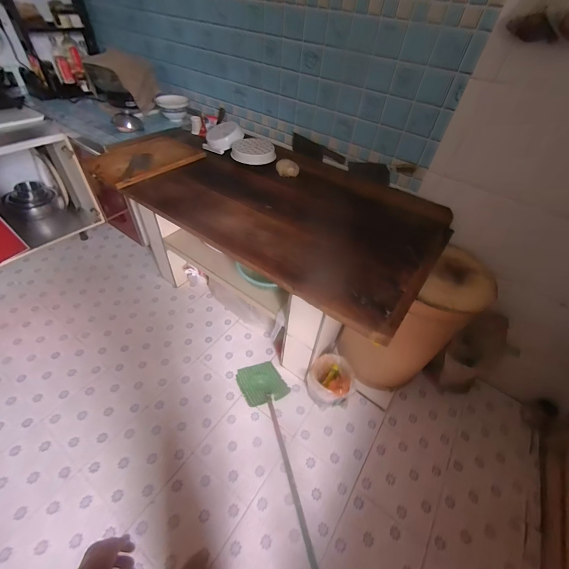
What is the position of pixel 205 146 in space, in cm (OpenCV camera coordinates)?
(-40.2, -69.7, 141.2)

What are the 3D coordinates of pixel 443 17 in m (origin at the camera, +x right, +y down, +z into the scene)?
(0.470, -0.788, 0.823)

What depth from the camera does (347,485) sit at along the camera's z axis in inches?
42.70

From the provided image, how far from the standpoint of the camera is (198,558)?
918 millimetres

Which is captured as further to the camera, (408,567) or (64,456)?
(64,456)

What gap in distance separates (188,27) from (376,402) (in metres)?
2.020

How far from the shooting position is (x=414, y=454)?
1.174 meters

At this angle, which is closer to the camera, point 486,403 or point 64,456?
point 64,456

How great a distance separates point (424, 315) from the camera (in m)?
1.177

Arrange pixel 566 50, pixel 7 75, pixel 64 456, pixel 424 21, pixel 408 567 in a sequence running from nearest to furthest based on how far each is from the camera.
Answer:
pixel 566 50 → pixel 424 21 → pixel 408 567 → pixel 64 456 → pixel 7 75

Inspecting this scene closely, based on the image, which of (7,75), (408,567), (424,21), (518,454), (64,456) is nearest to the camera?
(424,21)

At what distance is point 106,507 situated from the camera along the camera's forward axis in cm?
98.1

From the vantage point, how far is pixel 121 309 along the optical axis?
153.7 cm

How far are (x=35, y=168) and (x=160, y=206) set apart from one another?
1484 millimetres

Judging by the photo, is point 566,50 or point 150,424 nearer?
point 566,50

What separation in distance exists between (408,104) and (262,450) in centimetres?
144.2

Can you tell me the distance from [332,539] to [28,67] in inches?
113.56

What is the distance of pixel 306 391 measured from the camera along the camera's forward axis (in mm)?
1312

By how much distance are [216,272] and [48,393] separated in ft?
2.920

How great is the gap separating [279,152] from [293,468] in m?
1.394

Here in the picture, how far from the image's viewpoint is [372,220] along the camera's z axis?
108.3cm

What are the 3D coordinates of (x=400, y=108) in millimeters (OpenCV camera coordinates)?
(427, -645, 1023)

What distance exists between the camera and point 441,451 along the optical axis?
3.912ft
